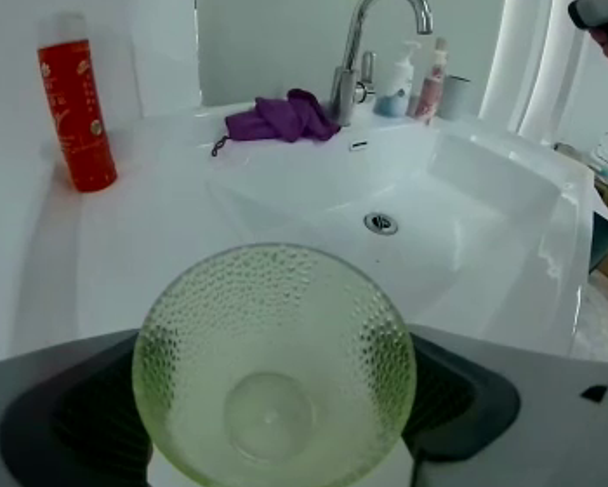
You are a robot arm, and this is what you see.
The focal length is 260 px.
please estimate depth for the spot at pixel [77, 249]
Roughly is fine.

21cm

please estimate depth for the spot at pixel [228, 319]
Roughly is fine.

9cm

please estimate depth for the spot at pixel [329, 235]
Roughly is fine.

44cm

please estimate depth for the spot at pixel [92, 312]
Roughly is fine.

17cm

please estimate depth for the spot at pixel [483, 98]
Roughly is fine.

119cm

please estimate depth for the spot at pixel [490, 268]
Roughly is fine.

43cm

